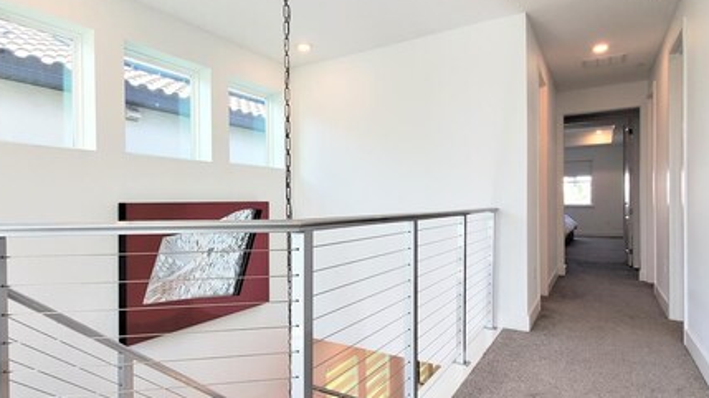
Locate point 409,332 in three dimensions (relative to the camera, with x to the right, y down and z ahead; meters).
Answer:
(0.22, 0.60, 1.90)

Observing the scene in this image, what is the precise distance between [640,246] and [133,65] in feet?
20.2

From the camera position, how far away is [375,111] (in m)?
4.00

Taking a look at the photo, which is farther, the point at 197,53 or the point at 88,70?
the point at 197,53

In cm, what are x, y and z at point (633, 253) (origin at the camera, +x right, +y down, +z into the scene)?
(368, 73, 620)

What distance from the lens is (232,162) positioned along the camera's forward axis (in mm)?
3733

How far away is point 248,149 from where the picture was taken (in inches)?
161

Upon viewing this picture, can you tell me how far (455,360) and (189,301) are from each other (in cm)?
198

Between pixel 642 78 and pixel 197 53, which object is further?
pixel 642 78

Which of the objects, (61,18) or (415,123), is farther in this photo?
(415,123)

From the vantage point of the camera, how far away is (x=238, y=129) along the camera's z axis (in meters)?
3.95

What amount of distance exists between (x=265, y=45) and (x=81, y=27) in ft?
5.39

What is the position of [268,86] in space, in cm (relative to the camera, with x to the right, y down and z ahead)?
(-92, -117, 412)

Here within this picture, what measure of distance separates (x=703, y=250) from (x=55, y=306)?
3746mm

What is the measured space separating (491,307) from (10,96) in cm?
359

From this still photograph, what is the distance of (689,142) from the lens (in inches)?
111

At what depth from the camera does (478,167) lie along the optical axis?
3.53m

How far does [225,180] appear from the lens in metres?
3.55

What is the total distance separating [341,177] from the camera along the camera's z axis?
4171mm

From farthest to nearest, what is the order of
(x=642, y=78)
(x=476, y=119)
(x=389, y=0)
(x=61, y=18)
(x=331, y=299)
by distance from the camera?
(x=642, y=78) → (x=331, y=299) → (x=476, y=119) → (x=389, y=0) → (x=61, y=18)

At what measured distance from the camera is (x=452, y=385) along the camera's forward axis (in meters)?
2.29

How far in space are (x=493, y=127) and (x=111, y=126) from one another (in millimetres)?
2897

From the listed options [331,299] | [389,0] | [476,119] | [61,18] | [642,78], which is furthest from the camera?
[642,78]
